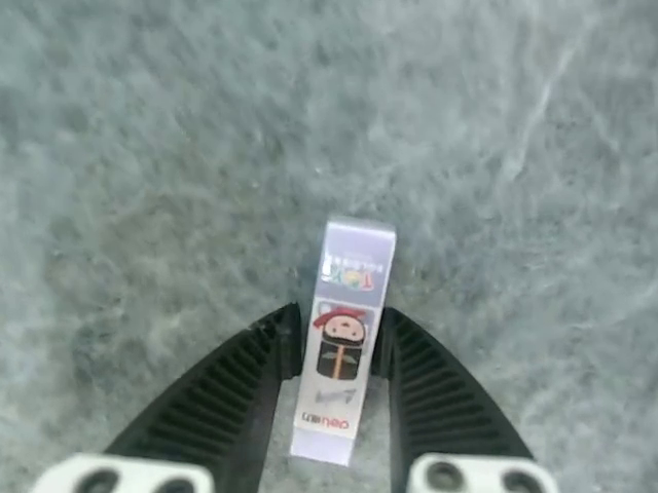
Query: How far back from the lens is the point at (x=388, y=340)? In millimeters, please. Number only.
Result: 111
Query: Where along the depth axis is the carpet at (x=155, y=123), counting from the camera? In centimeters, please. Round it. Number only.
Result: 11
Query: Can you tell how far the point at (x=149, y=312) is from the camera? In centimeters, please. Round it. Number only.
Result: 12
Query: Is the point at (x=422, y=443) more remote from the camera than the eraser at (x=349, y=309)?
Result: No.
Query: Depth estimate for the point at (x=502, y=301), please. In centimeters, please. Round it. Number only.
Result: 12
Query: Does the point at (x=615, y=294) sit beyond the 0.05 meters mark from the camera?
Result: Yes.
